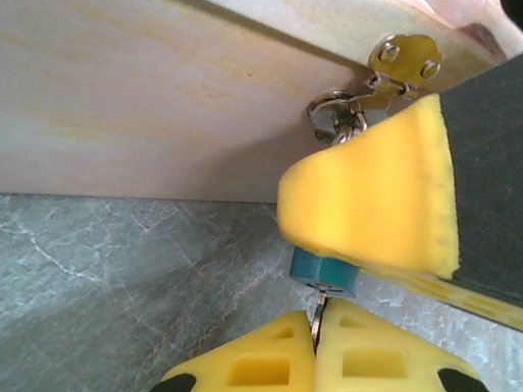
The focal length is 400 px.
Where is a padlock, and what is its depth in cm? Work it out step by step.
Location: (323, 272)
Endpoints: (291, 264), (354, 284)
Span in pixels = √((354 − 291)² + (284 − 264)²) = 66 px
Actual span ≈ 1.4 cm
Depth = focal length × actual span / span in pixels = 400 × 1.4 / 66 = 8.5 cm
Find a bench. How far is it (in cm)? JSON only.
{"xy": [94, 278], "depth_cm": 9.9}
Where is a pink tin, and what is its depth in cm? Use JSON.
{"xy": [145, 64], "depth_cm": 7.3}
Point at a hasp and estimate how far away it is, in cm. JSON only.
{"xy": [405, 55], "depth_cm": 8.5}
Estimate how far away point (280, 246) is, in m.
0.140
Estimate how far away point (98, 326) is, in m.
0.094
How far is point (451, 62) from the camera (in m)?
0.093
